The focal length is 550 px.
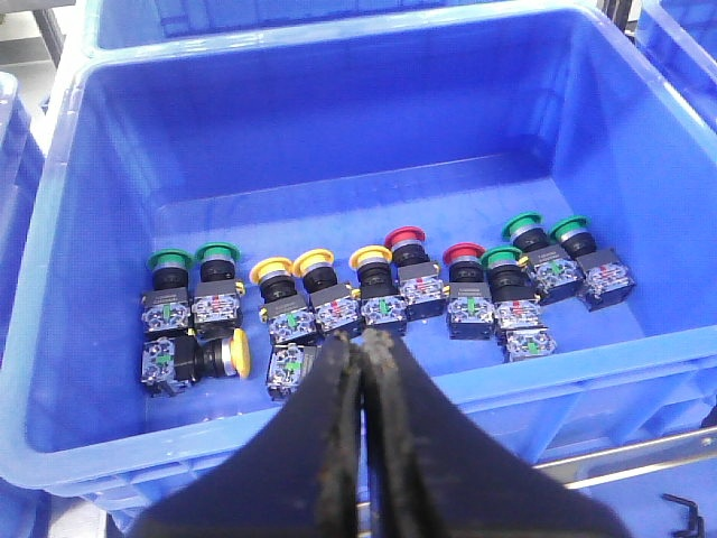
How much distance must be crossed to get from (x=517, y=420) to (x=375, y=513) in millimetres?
239

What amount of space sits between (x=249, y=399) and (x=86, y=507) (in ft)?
0.404

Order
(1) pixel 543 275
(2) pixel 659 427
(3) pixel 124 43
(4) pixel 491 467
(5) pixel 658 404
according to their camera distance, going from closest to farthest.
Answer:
(4) pixel 491 467 → (5) pixel 658 404 → (2) pixel 659 427 → (1) pixel 543 275 → (3) pixel 124 43

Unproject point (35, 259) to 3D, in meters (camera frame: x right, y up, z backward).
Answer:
(-0.180, -0.009, -0.308)

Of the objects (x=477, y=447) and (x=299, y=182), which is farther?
(x=299, y=182)

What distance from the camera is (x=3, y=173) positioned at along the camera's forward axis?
37.4 cm

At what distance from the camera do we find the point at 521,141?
0.577m

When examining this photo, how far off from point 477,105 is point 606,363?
32.6cm

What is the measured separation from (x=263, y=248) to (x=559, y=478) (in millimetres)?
305

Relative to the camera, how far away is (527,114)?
550 millimetres

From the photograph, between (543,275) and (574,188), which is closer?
(543,275)

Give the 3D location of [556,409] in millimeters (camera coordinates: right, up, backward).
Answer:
(107, -90, -300)

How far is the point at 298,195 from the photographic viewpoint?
554mm

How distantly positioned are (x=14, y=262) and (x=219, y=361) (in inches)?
5.89

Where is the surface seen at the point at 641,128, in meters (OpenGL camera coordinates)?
(0.210, 0.086, -0.412)

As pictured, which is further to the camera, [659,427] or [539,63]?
[539,63]

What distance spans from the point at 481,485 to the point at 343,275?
428 mm

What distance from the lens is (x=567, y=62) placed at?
0.493 meters

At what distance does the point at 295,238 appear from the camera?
0.519 metres

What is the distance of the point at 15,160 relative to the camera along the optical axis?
0.394 metres

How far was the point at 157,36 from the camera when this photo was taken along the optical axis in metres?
0.700

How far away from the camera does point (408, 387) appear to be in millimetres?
90

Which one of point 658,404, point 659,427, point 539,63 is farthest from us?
point 539,63
